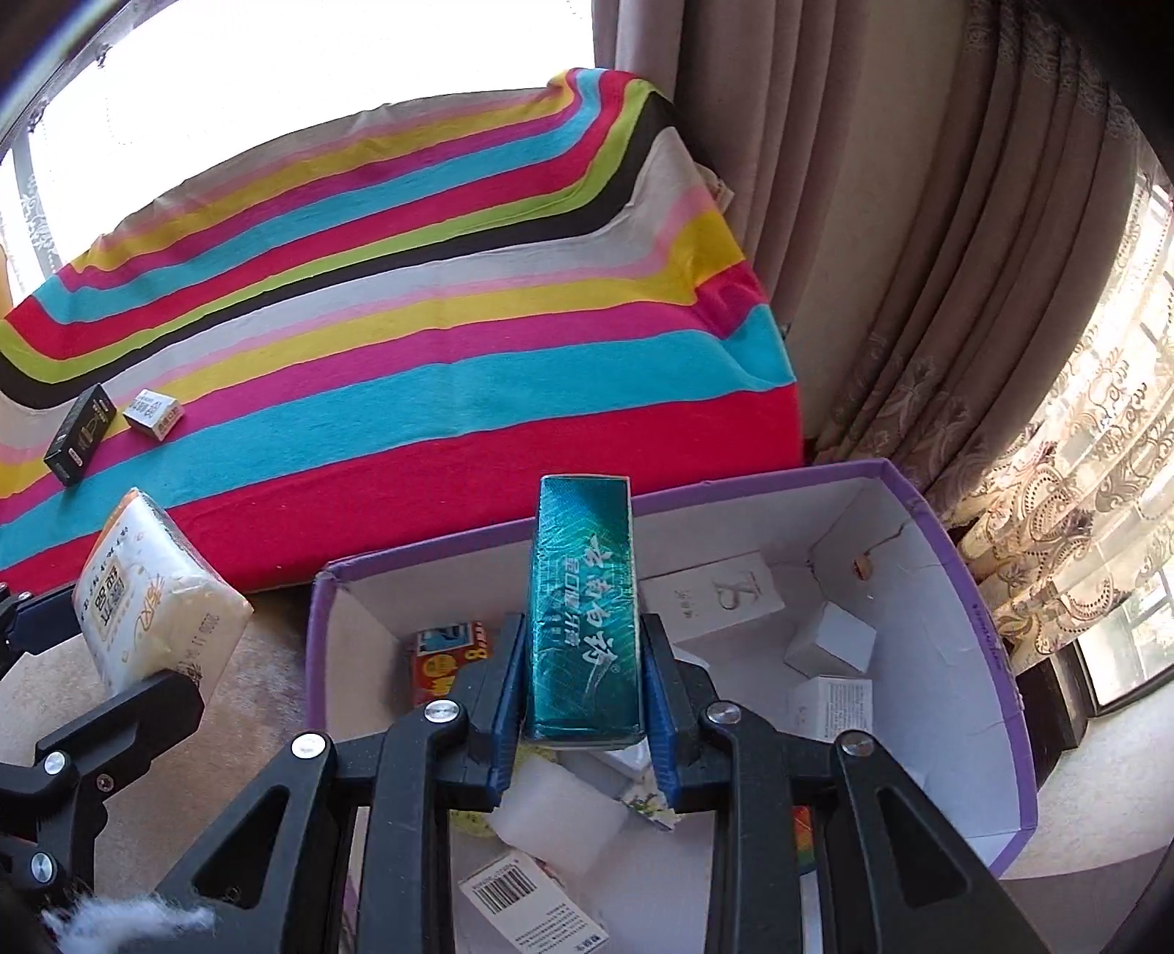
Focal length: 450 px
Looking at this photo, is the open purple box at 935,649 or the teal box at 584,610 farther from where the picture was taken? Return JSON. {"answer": "open purple box"}
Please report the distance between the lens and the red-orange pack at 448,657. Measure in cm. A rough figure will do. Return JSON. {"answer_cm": 22}
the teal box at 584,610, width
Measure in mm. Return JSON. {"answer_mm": 25}
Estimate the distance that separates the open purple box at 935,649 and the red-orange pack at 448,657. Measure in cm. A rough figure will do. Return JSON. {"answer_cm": 27}
